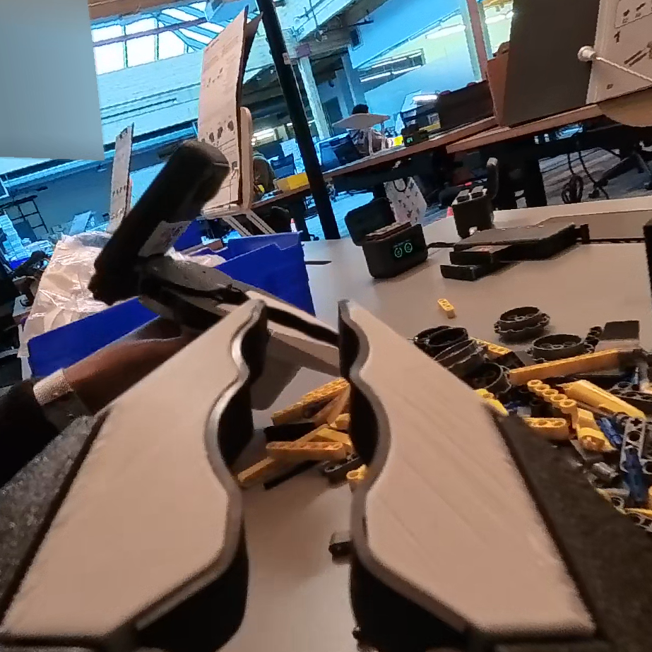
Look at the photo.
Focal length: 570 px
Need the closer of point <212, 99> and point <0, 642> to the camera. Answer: Point <0, 642> is closest.
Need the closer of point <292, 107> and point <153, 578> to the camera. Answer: Point <153, 578> is closest.
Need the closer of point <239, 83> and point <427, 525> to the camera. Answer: Point <427, 525> is closest.
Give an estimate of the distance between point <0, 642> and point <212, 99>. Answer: approx 1594 mm
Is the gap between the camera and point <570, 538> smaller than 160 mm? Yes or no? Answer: Yes.
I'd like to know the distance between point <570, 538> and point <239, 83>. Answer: ~1430 mm
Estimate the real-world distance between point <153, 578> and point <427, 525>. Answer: Best guess: 36 mm.
